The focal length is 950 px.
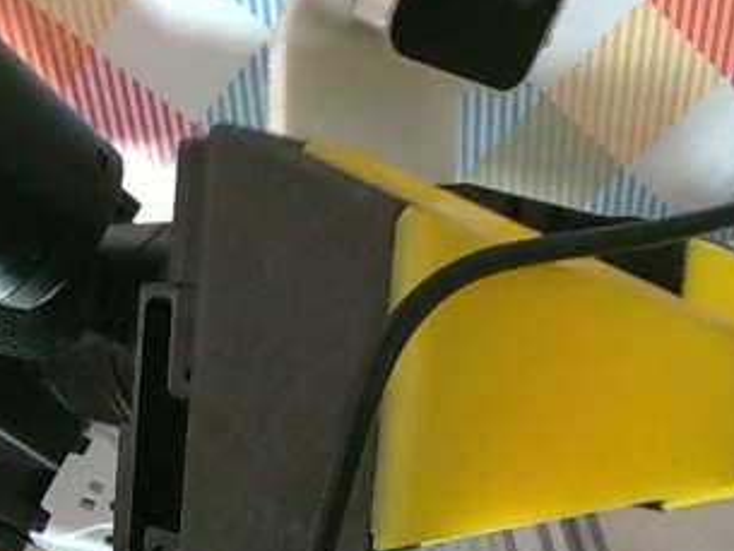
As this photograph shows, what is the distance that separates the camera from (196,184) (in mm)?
123

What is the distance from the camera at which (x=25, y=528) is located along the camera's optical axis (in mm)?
476

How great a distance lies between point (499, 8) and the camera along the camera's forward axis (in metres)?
0.18

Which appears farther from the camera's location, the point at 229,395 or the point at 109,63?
the point at 109,63

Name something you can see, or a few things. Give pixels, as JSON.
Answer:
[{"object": "single black wire", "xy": [335, 501]}]

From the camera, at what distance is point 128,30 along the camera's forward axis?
0.65 metres

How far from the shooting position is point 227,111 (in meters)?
0.68

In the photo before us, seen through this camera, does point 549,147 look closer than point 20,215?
No

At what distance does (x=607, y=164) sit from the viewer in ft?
2.36

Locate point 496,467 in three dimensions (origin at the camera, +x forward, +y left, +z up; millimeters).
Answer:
(94, -13, -19)

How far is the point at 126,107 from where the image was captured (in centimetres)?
67.3

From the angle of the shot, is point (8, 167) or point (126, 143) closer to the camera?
point (8, 167)

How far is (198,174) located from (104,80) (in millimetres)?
578

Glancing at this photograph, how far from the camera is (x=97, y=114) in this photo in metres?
0.67

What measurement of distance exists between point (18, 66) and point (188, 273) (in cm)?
10.8

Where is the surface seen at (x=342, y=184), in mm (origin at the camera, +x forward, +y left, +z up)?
(102, 3, 10)

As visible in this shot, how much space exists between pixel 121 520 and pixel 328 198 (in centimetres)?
5.8
